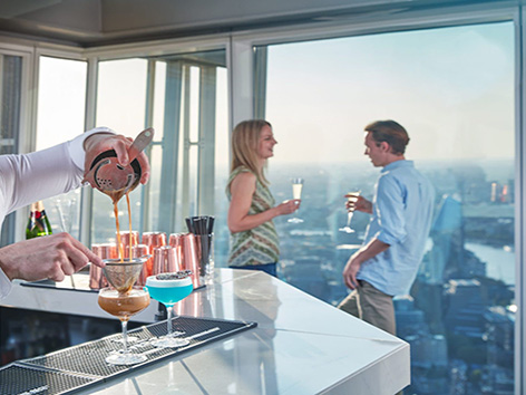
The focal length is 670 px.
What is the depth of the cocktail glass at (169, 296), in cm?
196.9
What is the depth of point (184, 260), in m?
2.828
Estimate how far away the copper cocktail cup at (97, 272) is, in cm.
289.1
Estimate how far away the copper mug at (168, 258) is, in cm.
259.0
